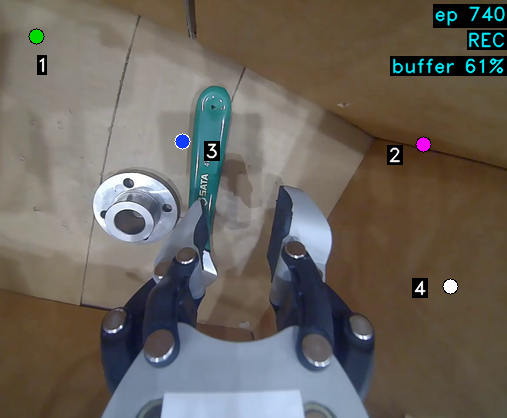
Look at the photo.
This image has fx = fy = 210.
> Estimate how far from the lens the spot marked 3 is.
13.2 cm.
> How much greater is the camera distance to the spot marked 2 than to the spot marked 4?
2.2 cm.
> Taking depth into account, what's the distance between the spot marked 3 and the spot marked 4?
16.4 cm.
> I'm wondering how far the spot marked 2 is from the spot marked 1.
22.0 cm.
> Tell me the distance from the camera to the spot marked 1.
9.0 cm.
